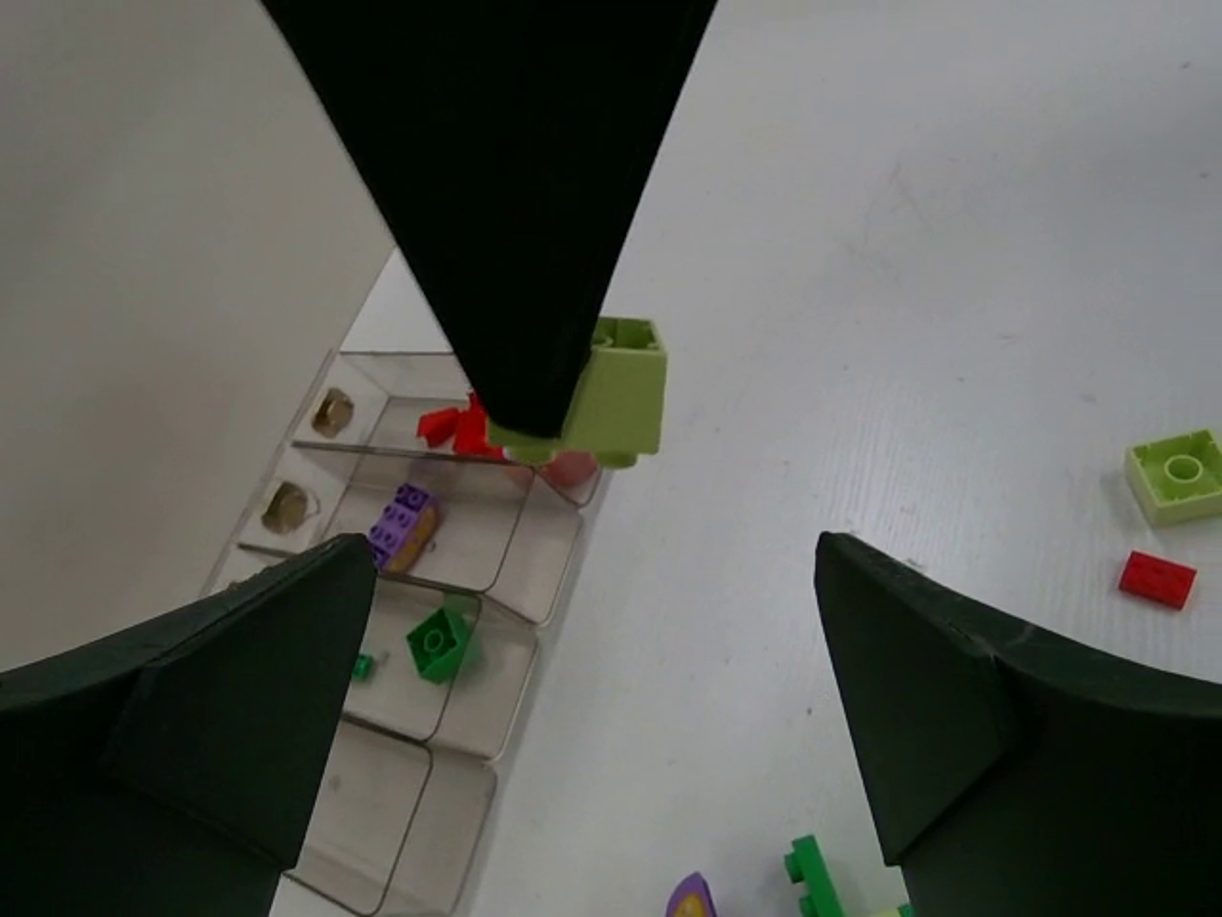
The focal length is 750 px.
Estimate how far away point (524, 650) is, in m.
0.43
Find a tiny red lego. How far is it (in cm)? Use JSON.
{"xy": [1152, 577], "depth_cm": 31.0}
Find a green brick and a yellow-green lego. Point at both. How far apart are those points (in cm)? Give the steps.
Green brick: at (1173, 472), depth ≈ 32.1 cm
Yellow-green lego: at (613, 421), depth ≈ 13.5 cm
Gap across the image ≈ 24.3 cm
Depth gap = 32.1 - 13.5 = 18.6 cm
Straight-line distance = sqrt(gap across the image^2 + depth gap^2) = sqrt(24.3^2 + 18.6^2) = 30.6 cm
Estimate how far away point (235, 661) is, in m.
0.10
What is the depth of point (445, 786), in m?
0.41
